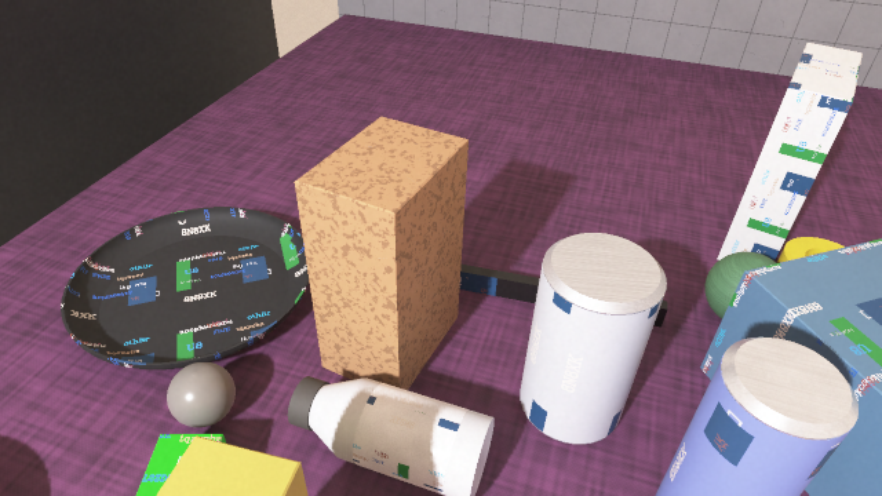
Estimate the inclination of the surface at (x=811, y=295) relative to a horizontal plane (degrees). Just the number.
0
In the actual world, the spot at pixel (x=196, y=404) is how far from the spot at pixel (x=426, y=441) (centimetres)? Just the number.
14.1
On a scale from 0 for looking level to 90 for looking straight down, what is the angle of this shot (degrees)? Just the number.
39
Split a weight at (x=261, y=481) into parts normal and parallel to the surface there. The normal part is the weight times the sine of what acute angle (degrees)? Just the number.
90
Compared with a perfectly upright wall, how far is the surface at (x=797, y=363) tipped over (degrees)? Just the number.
90
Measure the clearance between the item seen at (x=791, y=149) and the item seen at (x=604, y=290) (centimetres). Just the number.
18.7
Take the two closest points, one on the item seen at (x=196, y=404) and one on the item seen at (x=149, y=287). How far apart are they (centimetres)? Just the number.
0.9
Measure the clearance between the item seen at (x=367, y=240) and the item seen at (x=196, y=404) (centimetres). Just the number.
5.8
